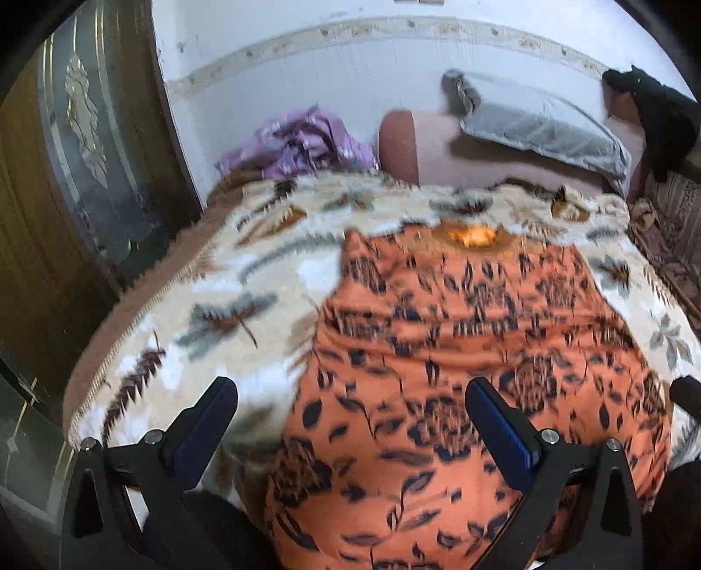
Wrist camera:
**Am I right that the spot at pixel (x=508, y=458) is closer to the camera than the blanket near (x=184, y=307), or not?
(A) Yes
(B) No**
(A) Yes

**From the camera's point of view, is the spot at pixel (x=394, y=192) or the orange floral garment near (x=460, y=351) farther away?
(A) the spot at pixel (x=394, y=192)
(B) the orange floral garment near (x=460, y=351)**
(A) the spot at pixel (x=394, y=192)

**Does the spot at pixel (x=412, y=152) lie farther from the camera than the spot at pixel (x=345, y=518)?
(A) Yes
(B) No**
(A) Yes

**When you look at this picture and think about how far things are from the camera, which would you say is nearer, the spot at pixel (x=469, y=504) or the spot at pixel (x=430, y=111)?
(A) the spot at pixel (x=469, y=504)
(B) the spot at pixel (x=430, y=111)**
(A) the spot at pixel (x=469, y=504)

**Tell me the distance from the viewpoint to the spot at pixel (x=255, y=174).
(A) 141 cm
(B) 68 cm**
(B) 68 cm

